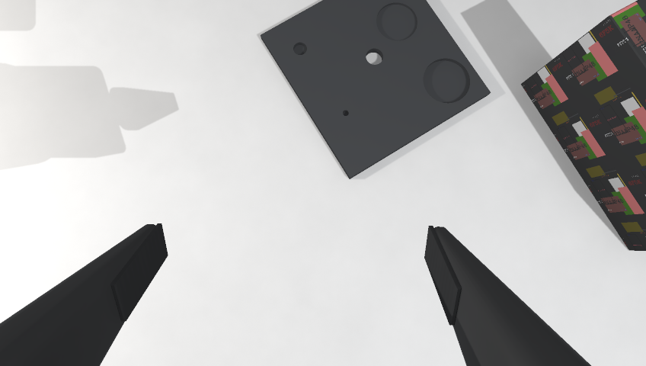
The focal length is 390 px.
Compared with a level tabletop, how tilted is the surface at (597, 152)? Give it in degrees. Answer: 90°
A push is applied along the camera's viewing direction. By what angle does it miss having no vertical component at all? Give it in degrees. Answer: 82°
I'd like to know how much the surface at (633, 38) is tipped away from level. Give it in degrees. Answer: 1°
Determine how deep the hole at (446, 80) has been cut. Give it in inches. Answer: 0.2 in
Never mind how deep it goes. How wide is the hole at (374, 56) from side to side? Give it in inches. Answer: 0.7 in
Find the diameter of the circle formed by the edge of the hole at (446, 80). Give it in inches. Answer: 1.8 in
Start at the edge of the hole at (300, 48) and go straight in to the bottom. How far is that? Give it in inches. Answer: 0.2 in
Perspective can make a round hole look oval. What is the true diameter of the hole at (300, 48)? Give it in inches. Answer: 0.5 in
